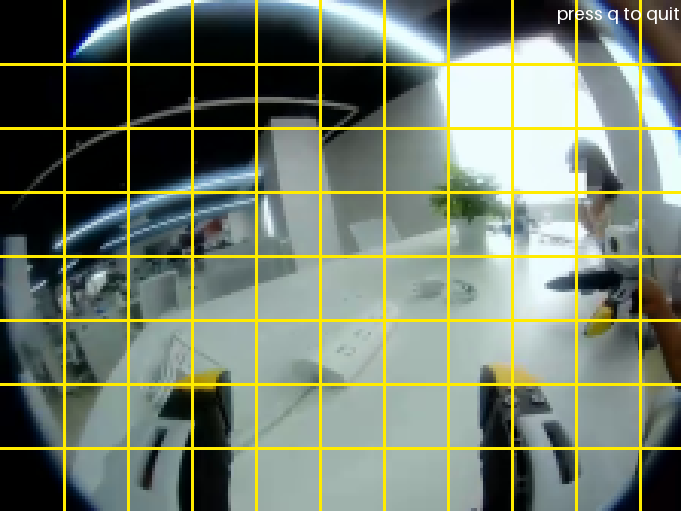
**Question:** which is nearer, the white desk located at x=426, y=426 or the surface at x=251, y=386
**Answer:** the white desk located at x=426, y=426

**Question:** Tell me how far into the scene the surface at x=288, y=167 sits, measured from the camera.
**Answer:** 2476 millimeters

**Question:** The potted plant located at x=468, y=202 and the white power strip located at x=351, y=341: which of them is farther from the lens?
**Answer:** the potted plant

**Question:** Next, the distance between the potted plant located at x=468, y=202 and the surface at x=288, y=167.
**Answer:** 2308 millimeters

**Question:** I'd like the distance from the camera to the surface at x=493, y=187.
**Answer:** 718 millimeters

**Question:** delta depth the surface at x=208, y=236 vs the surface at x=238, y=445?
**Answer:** 3608 millimeters

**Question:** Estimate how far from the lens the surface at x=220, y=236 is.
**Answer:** 3909 millimeters

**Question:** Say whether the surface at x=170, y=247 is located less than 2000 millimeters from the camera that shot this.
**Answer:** no

